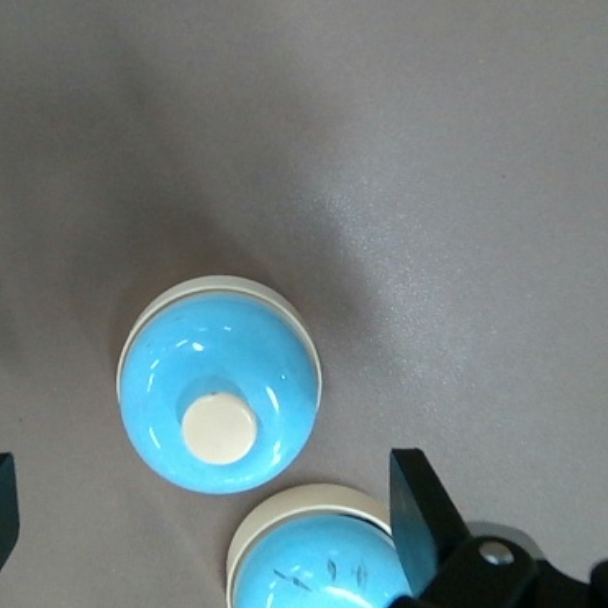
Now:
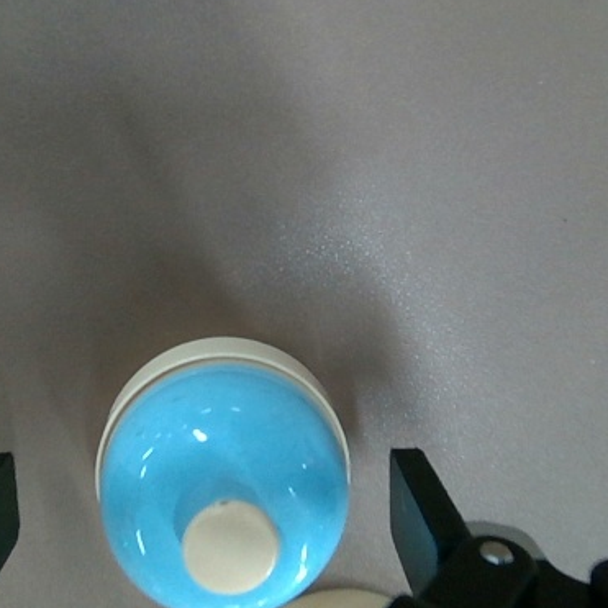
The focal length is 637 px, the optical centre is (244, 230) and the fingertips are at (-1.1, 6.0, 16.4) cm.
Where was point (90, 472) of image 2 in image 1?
[113, 381]
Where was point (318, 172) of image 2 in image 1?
[298, 141]
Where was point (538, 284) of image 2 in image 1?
[481, 230]
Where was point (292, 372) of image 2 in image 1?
[274, 302]
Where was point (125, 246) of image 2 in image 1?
[139, 201]
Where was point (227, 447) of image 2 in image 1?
[219, 355]
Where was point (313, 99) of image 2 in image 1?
[294, 79]
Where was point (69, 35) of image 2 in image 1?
[90, 30]
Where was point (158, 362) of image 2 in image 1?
[167, 294]
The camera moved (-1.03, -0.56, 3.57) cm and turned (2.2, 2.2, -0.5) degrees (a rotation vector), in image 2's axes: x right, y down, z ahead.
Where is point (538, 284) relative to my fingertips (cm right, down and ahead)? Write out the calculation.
In image 1: (481, 230)
Lens distortion: small
Without the rotation = (481, 230) rotated by (-2.2, -2.2, 0.5) degrees = (454, 256)
Disparity in x = 454 − 538 = -84 px
Pixels from centre = 454 − 244 = 210 px
Depth = (focal length × move right − pixels from centre × move ahead) / disparity = (637 × (-1.03) − 210 × 3.57) / (-84) = (-656.11 − 749.7) / (-84) = -1405.81 / (-84) = 16.7 cm
Right of the camera = (x − centre x) × depth / focal length = (538 − 244) × 16.7 / 637 = 7.7 cm
Down from the camera = (y − centre y) × depth / focal length = (284 − 230) × 16.7 / 637 = 1.4 cm
Offset = (right, down, depth) − fingertips = (7.7, 1.4, 16.7) − (-1.1, 6.0, 16.4) = (8.8, -4.6, 0.3) cm
Between the fingers? no
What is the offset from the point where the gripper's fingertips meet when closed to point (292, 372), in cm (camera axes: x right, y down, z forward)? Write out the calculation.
In image 1: (274, 302)
Lens distortion: small
Without the rotation = (274, 302) rotated by (-2.2, -2.2, 0.5) degrees = (249, 327)
Disparity in y = 327 − 372 = -45 px
Pixels from centre = 327 − 230 = 97 px
Depth = (focal length × move down − pixels from centre × move ahead) / disparity = (637 × (-0.56) − 97 × 3.57) / (-45) = (-356.72 − 346.29) / (-45) = -703.01 / (-45) = 15.6 cm
Right of the camera = (x − centre x) × depth / focal length = (292 − 244) × 15.6 / 637 = 1.2 cm
Down from the camera = (y − centre y) × depth / focal length = (372 − 230) × 15.6 / 637 = 3.5 cm
Offset = (right, down, depth) − fingertips = (1.2, 3.5, 15.6) − (-1.1, 6.0, 16.4) = (2.3, -2.5, -0.8) cm
Between the fingers? no
